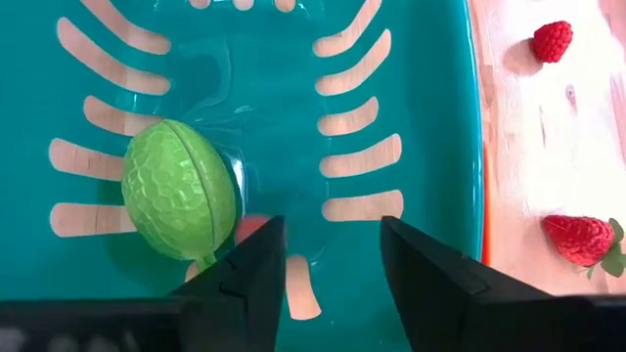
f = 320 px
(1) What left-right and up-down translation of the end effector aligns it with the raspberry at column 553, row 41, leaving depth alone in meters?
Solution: Slide 0.157m right and 0.066m up.
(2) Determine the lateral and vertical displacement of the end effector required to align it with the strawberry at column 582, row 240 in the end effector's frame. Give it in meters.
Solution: 0.155m right and 0.049m down, then it's aligned.
